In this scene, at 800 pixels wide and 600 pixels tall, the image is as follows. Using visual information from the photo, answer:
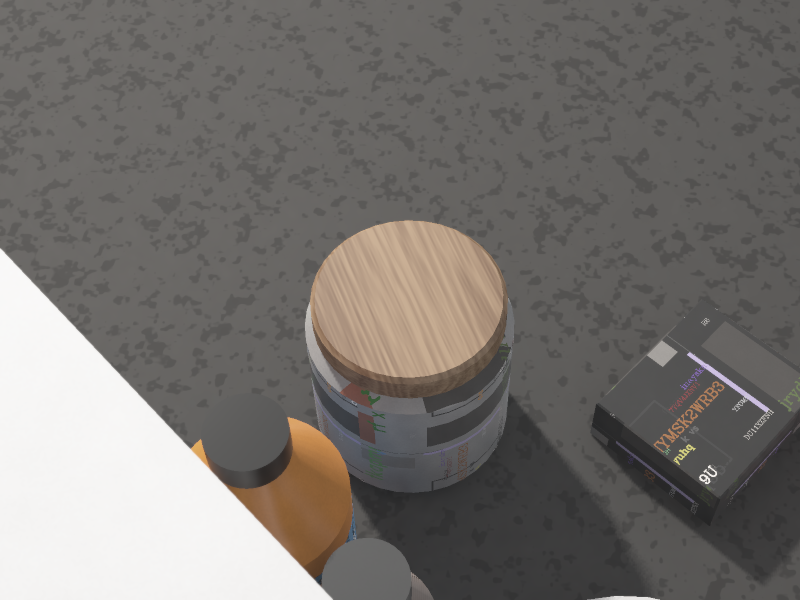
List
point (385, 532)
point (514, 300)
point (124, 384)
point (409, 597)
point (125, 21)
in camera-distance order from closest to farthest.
point (124, 384) < point (409, 597) < point (385, 532) < point (514, 300) < point (125, 21)

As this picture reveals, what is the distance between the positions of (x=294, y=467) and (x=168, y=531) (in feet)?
0.705

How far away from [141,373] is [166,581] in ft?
1.350

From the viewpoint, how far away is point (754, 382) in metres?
0.604

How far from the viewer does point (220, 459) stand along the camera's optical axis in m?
0.444

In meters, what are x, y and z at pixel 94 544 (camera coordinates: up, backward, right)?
(-0.046, -0.249, -0.057)

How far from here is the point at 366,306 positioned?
21.58 inches

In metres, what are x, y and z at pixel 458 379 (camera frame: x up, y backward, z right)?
(-0.032, -0.536, 0.024)

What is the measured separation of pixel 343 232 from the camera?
0.693 metres

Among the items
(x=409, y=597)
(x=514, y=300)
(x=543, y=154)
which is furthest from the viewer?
(x=543, y=154)

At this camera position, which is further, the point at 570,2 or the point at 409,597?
the point at 570,2

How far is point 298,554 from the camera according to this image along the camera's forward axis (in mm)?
470

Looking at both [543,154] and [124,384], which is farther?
[543,154]

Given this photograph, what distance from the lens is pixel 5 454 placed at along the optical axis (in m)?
0.260

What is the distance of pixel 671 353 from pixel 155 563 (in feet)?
1.330

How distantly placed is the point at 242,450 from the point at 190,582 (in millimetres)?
202

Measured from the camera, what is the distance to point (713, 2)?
78.2 centimetres

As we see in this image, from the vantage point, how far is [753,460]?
0.582m

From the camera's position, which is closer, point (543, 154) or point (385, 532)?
point (385, 532)

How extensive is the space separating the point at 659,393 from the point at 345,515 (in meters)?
0.185

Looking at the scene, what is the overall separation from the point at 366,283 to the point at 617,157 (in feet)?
0.723

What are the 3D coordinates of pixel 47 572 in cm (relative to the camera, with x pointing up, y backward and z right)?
(-5.0, -24.6, -6.5)

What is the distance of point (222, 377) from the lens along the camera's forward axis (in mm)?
645
